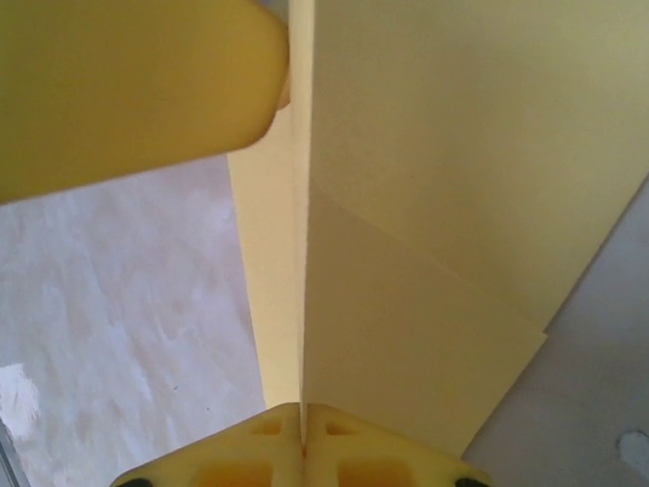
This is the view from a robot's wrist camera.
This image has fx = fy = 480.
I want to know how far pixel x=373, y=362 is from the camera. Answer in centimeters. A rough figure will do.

10

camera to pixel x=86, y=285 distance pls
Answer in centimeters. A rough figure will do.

19

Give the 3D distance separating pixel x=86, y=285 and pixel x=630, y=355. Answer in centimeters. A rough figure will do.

18

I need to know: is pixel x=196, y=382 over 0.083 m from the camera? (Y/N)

Y

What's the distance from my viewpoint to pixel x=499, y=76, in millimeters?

87

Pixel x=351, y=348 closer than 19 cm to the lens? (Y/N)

Y

